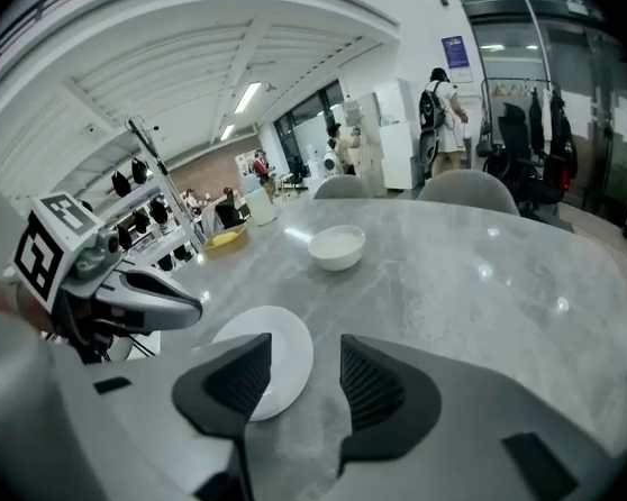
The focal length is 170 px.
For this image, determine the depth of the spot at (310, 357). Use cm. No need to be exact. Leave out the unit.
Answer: 18
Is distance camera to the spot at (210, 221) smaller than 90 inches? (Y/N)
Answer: Y
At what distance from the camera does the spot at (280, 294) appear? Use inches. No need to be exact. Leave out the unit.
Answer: 12
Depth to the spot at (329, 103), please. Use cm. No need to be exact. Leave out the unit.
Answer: 329
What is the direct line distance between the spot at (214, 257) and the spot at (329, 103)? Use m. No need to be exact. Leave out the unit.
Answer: 4.52
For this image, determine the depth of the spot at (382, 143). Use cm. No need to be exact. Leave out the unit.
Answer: 240
